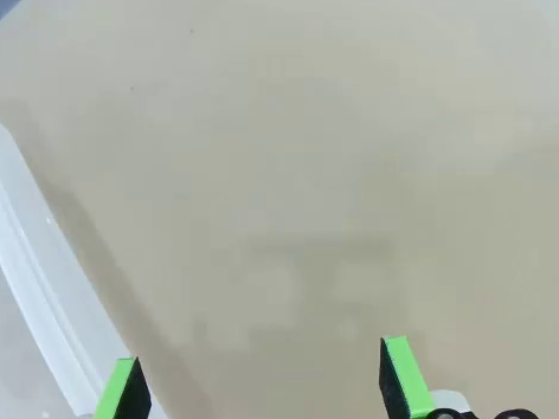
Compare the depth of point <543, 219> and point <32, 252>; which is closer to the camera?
Point <32, 252>
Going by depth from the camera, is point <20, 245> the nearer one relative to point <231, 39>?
Yes
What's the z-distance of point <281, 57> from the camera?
262 mm
